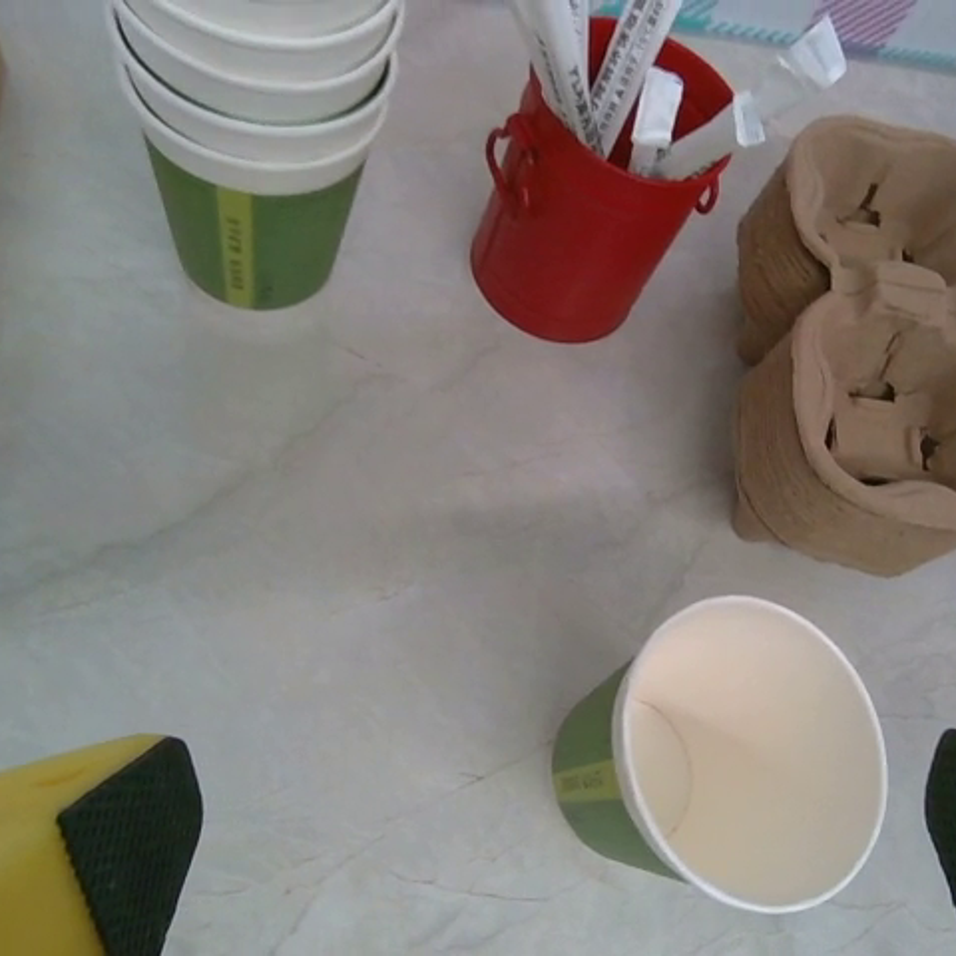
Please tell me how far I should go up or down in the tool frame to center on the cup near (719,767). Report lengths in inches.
You'd move 6.5in down.
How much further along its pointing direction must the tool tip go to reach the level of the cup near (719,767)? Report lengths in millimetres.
160mm along the approach axis.
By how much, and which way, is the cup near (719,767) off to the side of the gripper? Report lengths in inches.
I'd say 2.5in right.
